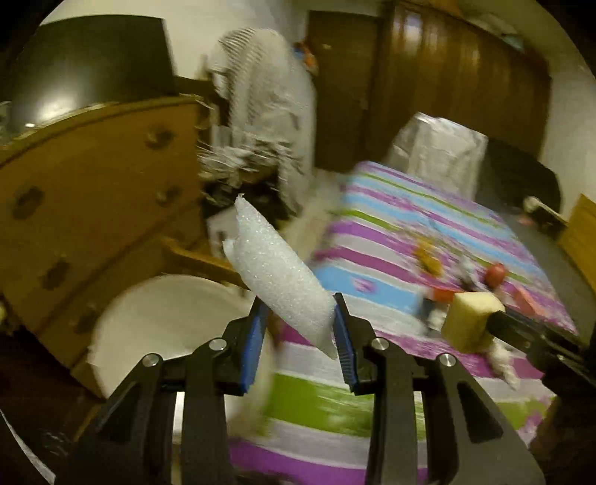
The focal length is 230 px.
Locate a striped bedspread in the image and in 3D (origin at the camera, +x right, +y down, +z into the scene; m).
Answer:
[391,231], at (0.251, -0.042, 0.593)

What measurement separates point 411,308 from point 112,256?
76.1 centimetres

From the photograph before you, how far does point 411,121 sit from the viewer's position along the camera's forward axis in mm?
1602

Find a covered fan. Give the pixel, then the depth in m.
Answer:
(268, 112), 1.167 m

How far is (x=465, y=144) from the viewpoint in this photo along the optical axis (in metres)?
1.251

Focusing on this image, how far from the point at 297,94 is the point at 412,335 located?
5.516 feet

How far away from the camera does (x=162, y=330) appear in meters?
0.333

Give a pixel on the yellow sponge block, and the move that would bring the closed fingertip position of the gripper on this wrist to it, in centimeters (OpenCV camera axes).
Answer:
(471, 317), offset (11.5, 1.2, -1.5)

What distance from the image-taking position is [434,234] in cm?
62.3

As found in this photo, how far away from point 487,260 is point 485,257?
0.021 meters

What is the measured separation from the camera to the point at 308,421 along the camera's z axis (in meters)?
0.197

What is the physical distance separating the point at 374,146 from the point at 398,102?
512 millimetres

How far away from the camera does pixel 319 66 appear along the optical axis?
2029 mm

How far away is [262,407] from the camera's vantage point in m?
0.215

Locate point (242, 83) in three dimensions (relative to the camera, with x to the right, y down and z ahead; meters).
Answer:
(-0.344, -0.974, 1.070)

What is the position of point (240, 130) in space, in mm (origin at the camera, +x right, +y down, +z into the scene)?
(-349, -682, 1180)

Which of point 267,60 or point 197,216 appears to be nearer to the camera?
point 197,216

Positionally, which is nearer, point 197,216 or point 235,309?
point 235,309

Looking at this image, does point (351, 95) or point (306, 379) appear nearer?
point (306, 379)

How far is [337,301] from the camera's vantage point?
0.363 ft
